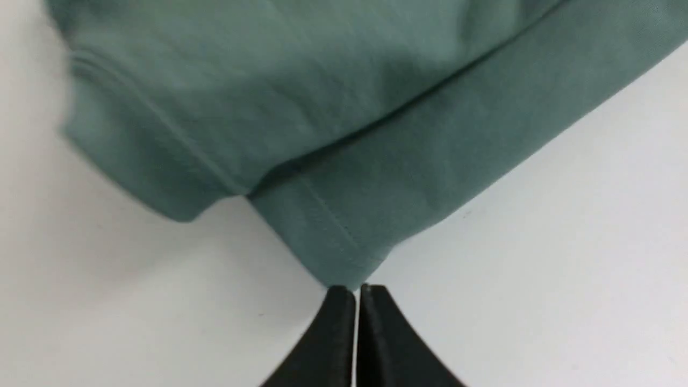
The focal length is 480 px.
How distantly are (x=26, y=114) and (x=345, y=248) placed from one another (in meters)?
0.15

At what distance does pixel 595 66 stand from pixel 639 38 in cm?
1.7

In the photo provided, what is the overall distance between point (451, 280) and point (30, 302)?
19.1 cm

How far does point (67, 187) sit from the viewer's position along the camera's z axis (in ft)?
0.70

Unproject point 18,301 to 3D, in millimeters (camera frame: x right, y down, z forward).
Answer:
(-151, 47, 225)

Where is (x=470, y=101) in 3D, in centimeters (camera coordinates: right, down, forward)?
(4.2, -3.3, 16.3)

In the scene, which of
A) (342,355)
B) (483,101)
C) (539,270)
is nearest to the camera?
(342,355)

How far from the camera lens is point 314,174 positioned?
0.17 metres

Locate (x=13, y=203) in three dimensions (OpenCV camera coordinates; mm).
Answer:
(-149, 2, 218)

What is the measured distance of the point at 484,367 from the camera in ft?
0.65

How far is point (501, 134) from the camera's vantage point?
164mm

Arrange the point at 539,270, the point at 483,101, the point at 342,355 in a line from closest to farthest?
the point at 342,355 → the point at 483,101 → the point at 539,270

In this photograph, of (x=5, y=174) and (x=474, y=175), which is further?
(x=5, y=174)

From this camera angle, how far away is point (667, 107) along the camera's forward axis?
0.569 ft

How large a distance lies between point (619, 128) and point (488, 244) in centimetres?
6.3

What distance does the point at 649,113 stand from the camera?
175 mm

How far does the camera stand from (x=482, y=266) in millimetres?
193

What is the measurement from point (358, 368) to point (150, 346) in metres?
0.15

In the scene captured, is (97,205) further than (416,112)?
Yes

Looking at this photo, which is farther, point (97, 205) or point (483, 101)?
point (97, 205)

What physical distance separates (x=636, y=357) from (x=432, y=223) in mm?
98

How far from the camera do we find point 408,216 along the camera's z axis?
173 millimetres

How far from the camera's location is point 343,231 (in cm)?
17.5
